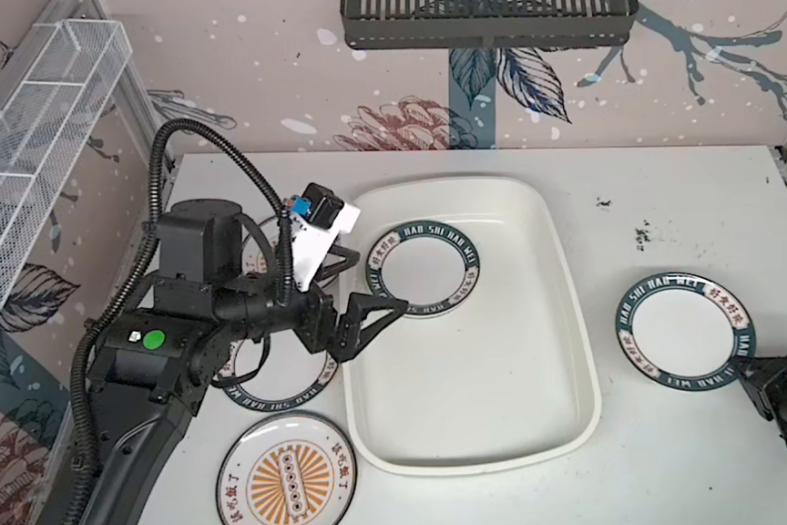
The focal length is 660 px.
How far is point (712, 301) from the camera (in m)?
0.925
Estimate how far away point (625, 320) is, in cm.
91.9
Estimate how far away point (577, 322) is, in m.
0.906
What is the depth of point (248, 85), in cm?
116.4
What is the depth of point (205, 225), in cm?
52.2
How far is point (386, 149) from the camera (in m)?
1.273
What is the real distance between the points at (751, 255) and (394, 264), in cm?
58.5
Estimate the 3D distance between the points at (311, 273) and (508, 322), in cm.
47.1
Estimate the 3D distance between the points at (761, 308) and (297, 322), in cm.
74.2
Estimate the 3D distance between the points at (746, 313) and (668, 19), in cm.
48.6
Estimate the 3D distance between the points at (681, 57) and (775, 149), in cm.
30.2
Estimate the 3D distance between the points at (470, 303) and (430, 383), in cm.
14.5
